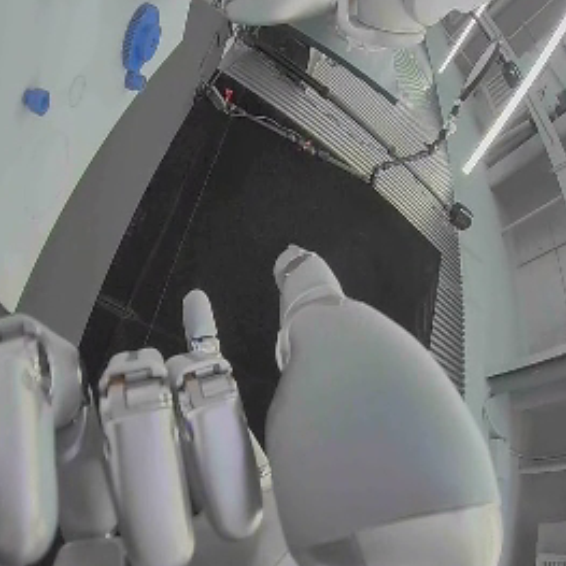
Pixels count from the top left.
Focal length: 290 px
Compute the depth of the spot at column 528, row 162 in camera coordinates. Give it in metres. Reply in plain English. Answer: It's roughly 2.51 meters from the lens.
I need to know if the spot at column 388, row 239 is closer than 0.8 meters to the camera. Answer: No.
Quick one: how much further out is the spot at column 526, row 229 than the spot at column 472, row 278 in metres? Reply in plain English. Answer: The gap is 0.50 meters.
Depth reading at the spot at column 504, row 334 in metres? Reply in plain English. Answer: The spot at column 504, row 334 sits about 2.12 meters away.
